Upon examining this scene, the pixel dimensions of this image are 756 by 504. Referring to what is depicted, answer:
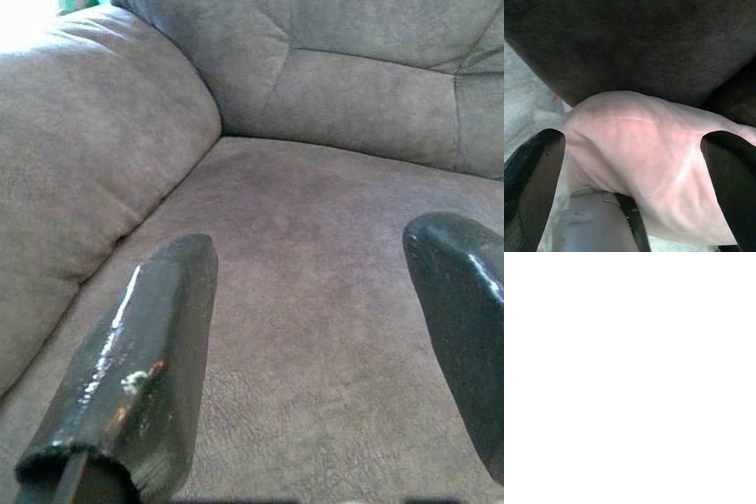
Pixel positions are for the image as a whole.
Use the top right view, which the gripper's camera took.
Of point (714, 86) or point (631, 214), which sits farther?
point (714, 86)

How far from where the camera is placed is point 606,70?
0.18 meters

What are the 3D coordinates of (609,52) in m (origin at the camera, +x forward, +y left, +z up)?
(0.161, 0.016, 0.056)

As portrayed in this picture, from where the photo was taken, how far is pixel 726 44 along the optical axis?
15.4 cm

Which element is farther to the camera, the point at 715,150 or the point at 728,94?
the point at 728,94

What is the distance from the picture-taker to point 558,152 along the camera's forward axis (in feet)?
0.30

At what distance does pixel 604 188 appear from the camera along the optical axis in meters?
0.18

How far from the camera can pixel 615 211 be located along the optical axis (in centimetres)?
18.3

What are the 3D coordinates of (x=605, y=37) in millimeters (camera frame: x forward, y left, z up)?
(143, 17, 61)

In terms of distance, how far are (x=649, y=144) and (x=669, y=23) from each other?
3.34 inches

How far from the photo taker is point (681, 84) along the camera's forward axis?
0.21 meters

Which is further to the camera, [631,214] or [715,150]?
[631,214]

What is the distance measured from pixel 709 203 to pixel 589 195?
0.11 m

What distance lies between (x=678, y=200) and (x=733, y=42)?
12.9cm

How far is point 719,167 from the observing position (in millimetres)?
90

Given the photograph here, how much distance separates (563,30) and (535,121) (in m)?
0.39

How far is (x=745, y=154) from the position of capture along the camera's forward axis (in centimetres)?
7.5

